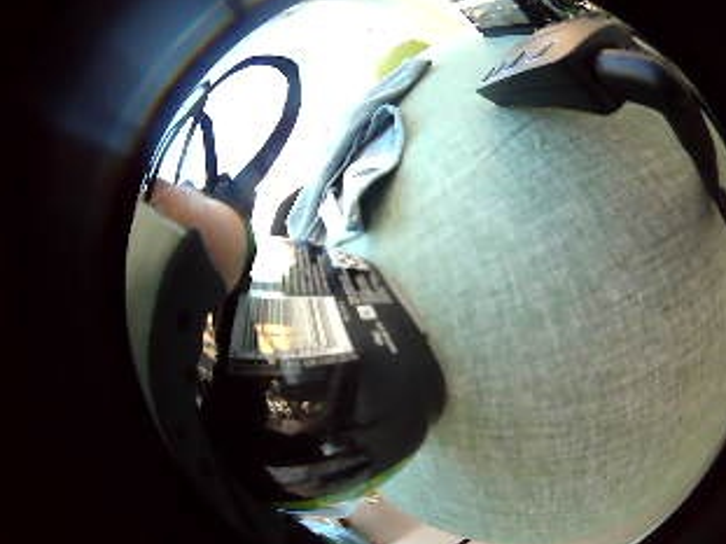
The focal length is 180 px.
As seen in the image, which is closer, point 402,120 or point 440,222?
point 440,222

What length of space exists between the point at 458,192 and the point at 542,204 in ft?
0.132

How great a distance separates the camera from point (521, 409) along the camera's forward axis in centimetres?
3.1

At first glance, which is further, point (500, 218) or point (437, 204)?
point (437, 204)

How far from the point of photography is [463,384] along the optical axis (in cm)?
5.2

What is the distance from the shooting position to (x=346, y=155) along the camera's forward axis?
7.62 inches

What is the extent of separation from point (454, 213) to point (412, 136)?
93mm

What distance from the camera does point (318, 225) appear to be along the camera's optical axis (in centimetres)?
21.1

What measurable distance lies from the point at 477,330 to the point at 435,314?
0.82 inches

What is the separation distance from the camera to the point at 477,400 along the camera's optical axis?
0.046 meters

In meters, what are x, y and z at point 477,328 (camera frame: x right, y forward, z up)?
(0.041, 0.053, -0.021)

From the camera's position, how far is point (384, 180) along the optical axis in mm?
135

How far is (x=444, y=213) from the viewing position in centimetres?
7.7

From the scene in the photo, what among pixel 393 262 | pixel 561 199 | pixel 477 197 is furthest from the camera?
pixel 393 262

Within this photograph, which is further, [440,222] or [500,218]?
[440,222]

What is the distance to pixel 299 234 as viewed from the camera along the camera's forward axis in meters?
0.245

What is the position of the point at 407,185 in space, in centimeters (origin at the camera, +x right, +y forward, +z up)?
(2.7, 10.8, 5.8)

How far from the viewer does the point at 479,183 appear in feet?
0.205

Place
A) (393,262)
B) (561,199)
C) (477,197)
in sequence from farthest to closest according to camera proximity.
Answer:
(393,262), (477,197), (561,199)

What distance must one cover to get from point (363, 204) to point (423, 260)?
0.098 meters

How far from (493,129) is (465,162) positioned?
0.085ft

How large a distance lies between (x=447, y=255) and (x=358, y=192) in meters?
0.086

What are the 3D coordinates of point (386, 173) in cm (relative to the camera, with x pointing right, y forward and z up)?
(1.6, 13.4, 8.1)
